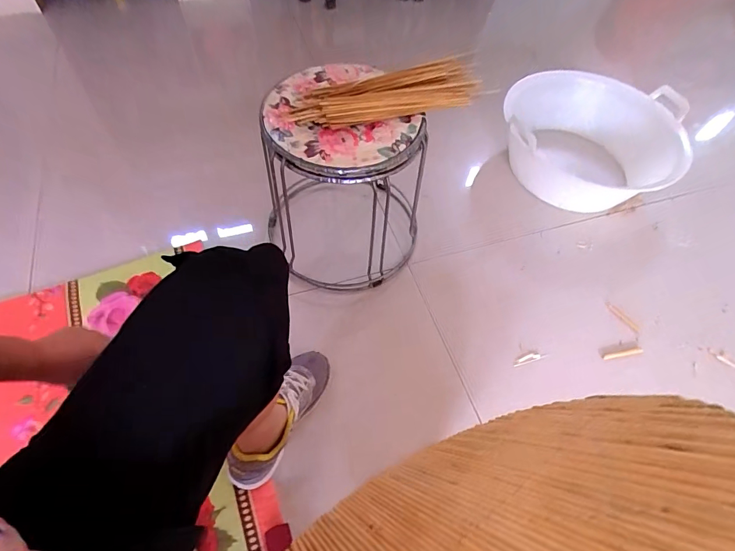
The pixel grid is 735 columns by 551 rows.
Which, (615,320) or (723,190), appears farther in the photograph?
(723,190)

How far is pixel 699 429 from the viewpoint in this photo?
40.2 cm

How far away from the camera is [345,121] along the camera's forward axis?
65.3 cm

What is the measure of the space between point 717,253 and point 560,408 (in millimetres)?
823

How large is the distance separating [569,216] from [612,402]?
647 mm

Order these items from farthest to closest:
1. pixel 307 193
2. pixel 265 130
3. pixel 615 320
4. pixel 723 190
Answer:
1. pixel 723 190
2. pixel 307 193
3. pixel 615 320
4. pixel 265 130

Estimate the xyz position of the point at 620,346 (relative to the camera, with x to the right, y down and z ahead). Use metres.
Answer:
(0.538, 0.152, 0.840)

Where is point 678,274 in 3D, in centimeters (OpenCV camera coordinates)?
(77.3, -0.4, 98.2)

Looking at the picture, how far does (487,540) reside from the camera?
0.392 meters

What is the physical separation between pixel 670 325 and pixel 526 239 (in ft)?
1.204

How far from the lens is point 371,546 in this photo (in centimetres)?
47.4

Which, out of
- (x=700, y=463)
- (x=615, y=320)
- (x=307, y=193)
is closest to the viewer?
(x=700, y=463)

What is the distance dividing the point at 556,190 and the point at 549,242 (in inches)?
6.68

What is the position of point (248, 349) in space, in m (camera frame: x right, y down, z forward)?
(-0.124, 0.077, 0.411)

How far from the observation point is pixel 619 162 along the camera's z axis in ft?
3.955

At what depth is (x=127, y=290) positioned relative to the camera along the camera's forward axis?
2.715ft

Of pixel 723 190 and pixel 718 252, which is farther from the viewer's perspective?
pixel 723 190

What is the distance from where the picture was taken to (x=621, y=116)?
1.134 m

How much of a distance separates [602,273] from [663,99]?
0.532 meters

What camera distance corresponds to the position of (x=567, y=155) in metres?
1.246

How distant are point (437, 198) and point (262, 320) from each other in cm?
73.8

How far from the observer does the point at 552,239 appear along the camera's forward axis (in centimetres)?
101.0

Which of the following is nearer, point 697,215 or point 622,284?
point 622,284
